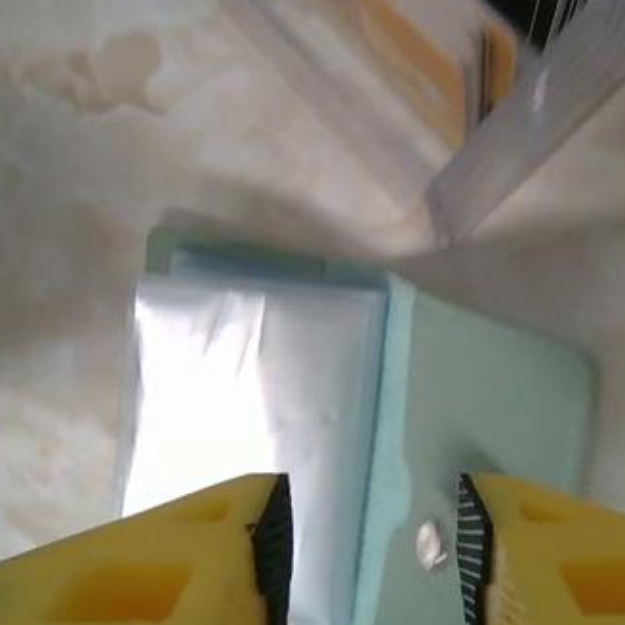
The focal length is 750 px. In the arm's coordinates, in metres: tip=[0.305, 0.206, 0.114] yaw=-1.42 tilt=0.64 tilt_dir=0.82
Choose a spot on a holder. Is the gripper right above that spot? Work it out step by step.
Holder: at (494, 391)
Where the gripper would land: (547, 381)
Error right in the image ≈ -0.014 m
Error up in the image ≈ -0.003 m
Image right, in the arm's axes = (cos(yaw), sin(yaw)) = (cos(-1.42), sin(-1.42)) = (0.150, -0.989)
Image up, in the arm's axes = (-sin(yaw), cos(yaw)) = (0.989, 0.150)
Move = error right × image right + error up × image up = -0.014 × (0.150, -0.989) + (-0.003) × (0.989, 0.150) = (-0.005, 0.013) m
Goal = tip + move = (0.305, 0.206) + (-0.005, 0.013) = (0.300, 0.219) m
Length of the move = √((-0.005)² + 0.013²) = 0.014 m
Lined up (within 0.02 m)? 0.014 < 0.02, so yes
